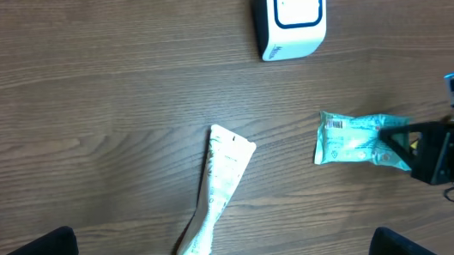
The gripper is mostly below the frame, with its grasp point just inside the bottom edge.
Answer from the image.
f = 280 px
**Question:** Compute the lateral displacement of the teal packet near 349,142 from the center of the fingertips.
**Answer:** Right by 0.199 metres

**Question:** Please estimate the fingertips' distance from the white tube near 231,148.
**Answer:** 0.301 metres

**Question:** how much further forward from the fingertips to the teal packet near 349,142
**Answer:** 0.309 metres

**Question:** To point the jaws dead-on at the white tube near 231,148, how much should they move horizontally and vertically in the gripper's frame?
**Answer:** Right by 0.018 metres; down by 0.107 metres

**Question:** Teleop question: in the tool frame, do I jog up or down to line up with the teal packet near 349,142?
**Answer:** Down

